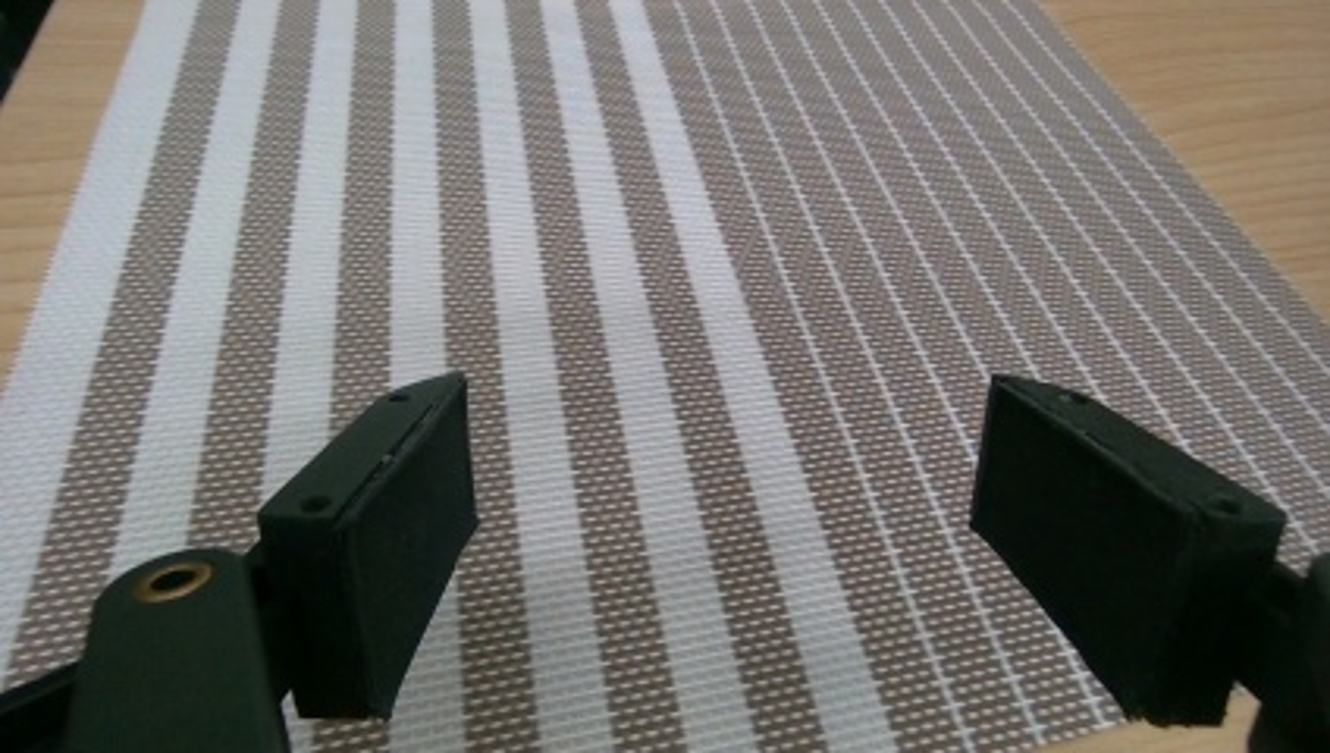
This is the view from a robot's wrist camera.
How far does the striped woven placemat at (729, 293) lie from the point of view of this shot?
160 mm
